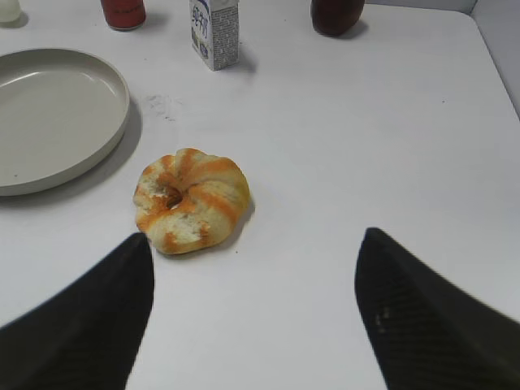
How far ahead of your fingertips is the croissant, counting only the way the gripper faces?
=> 20.1 centimeters
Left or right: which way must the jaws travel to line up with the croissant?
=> Left
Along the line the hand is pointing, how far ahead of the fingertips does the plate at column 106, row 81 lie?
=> 38.2 centimeters
